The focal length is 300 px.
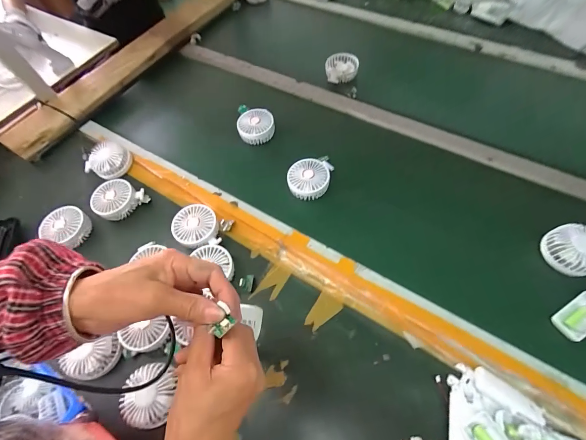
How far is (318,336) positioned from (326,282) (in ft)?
0.31

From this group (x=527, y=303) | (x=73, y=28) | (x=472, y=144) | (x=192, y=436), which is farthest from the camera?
(x=73, y=28)

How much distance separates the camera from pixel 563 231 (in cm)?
51.4

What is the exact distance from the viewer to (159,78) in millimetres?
1028

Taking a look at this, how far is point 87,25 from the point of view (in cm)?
110.8

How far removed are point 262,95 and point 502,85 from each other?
655 mm

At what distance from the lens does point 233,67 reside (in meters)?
0.88

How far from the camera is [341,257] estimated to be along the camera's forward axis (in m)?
0.57

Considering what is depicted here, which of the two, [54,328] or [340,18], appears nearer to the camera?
[54,328]

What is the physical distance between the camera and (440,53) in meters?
0.82

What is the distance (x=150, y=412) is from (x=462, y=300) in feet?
1.85

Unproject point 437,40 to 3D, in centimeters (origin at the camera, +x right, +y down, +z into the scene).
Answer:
(38.8, -48.0, 80.3)

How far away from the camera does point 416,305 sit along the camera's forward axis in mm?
517

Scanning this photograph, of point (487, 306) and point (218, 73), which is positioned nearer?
point (487, 306)

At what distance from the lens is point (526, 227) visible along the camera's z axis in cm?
52.5

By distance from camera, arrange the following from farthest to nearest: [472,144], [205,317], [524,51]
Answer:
[524,51] → [472,144] → [205,317]

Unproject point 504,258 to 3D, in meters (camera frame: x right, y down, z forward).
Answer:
(0.383, 0.069, 0.542)

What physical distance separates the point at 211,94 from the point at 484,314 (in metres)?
0.98

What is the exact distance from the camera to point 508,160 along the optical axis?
2.069 feet

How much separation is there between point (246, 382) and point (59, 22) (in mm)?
1464

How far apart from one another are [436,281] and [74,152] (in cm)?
91.4

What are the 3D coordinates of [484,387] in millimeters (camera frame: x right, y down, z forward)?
(285, 249, 446)

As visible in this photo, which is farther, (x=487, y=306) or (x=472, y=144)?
(x=472, y=144)
